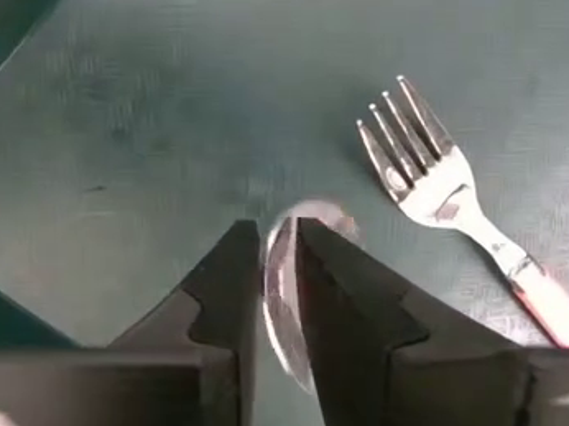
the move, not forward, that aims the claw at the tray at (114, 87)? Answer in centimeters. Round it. Slide 4 cm left and 2 cm up.
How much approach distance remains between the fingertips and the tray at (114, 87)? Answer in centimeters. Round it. About 5 cm along the axis.
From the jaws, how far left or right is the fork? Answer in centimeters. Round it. 5 cm right or so.
